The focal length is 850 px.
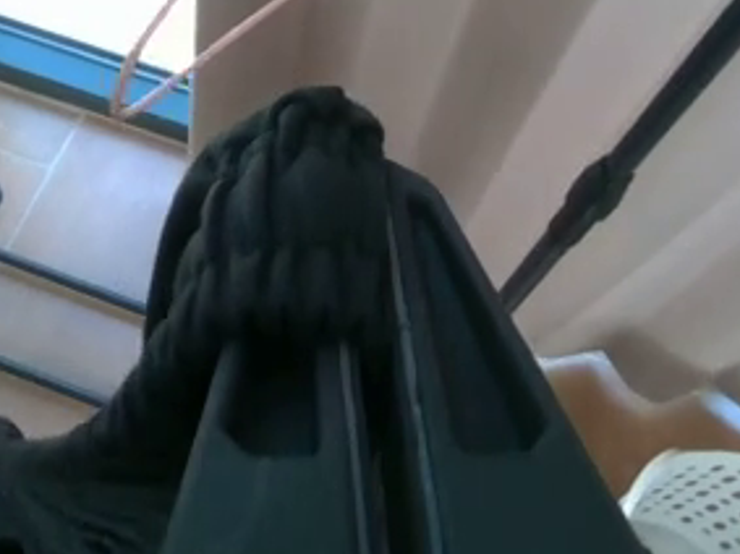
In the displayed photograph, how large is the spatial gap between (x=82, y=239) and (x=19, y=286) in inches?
5.12

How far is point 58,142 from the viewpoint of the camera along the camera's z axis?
4.860 ft

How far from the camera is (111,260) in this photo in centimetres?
141.5

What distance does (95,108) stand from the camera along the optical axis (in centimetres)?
149.9

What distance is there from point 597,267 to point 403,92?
38.1 cm

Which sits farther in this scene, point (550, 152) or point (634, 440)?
point (634, 440)

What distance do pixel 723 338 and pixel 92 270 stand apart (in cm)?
97.2

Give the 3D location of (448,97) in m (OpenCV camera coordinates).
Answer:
(0.094, -0.217, 1.033)

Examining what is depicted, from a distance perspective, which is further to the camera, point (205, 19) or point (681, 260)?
point (681, 260)

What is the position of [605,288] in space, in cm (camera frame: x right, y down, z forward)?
(32.0, 1.5, 120.2)

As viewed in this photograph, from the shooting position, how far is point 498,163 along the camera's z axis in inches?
39.70

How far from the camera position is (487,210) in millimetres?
1105

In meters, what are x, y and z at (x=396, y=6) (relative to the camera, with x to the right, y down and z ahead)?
(0.027, -0.276, 0.863)

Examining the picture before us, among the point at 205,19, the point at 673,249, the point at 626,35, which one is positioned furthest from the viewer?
the point at 673,249

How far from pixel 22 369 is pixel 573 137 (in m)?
0.885

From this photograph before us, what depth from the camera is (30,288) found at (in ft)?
4.490

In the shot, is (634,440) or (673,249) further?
(634,440)

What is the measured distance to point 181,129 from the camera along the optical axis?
58.57 inches

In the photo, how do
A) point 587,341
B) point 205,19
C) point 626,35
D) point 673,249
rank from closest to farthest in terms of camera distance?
point 626,35 < point 205,19 < point 673,249 < point 587,341

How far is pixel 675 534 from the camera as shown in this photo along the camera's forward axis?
1366mm

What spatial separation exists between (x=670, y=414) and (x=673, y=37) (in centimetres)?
82.2

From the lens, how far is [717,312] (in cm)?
120.8

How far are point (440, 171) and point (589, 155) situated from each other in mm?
192
